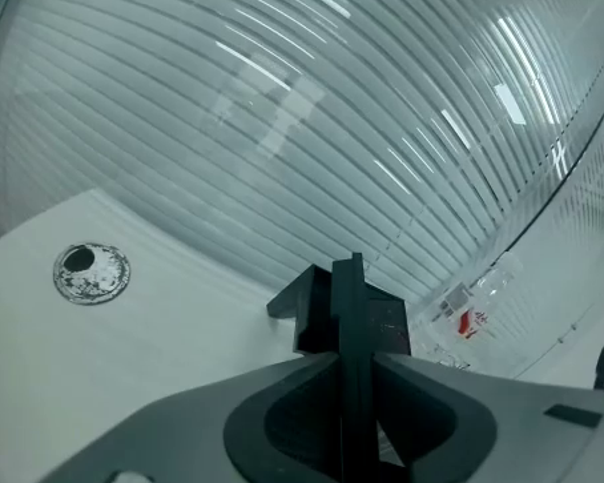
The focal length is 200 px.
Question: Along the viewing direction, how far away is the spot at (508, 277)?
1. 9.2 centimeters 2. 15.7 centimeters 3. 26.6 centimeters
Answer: 2

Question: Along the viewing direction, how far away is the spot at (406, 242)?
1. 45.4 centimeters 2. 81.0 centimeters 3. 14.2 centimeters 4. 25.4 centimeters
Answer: 4

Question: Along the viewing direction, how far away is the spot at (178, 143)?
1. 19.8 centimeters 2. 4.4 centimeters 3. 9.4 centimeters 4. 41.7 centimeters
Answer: 1

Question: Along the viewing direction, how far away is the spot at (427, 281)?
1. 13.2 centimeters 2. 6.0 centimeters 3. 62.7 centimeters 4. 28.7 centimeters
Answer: 4

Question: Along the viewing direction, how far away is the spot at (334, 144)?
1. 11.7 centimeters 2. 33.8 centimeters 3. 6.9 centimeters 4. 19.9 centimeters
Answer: 4

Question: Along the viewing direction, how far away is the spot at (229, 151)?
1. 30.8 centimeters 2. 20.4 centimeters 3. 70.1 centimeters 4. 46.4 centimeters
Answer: 2

